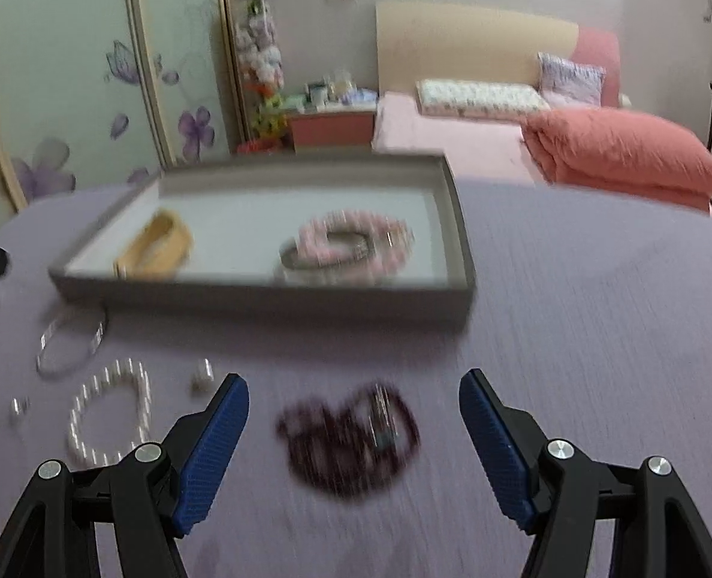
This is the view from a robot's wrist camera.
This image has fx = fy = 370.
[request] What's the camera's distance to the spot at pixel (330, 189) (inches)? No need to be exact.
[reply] 14 in from the camera.
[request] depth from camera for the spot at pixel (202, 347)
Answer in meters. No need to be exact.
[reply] Depth: 0.21 m.
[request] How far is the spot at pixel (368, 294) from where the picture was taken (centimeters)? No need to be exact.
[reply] About 20 cm from the camera.
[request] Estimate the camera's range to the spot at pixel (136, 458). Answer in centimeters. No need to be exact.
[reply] Looks like 7 cm.
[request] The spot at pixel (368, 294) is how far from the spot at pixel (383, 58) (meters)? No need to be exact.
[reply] They're about 2.04 m apart.
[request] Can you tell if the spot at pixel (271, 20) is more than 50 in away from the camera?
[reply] yes
